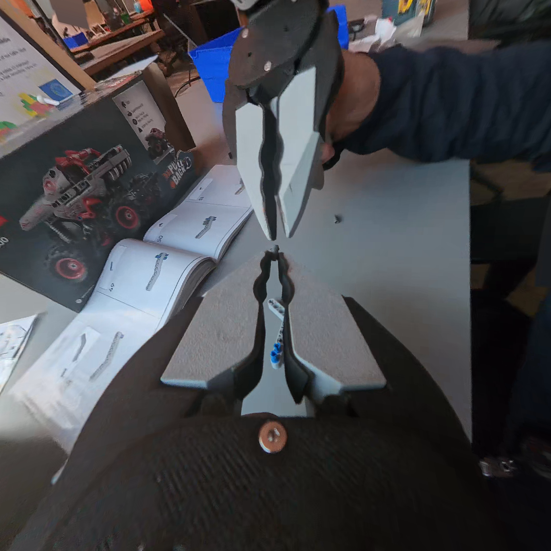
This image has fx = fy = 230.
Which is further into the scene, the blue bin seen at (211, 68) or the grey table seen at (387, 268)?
blue bin
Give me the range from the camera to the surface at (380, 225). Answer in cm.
24.7
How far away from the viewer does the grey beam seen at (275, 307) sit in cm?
21.4
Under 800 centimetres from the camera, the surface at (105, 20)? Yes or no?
Yes.
